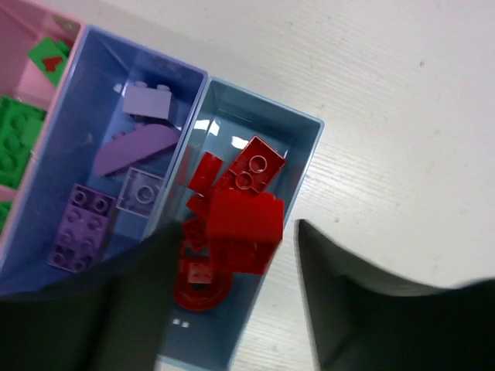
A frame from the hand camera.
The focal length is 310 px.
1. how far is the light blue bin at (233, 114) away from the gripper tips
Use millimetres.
about 116 millimetres
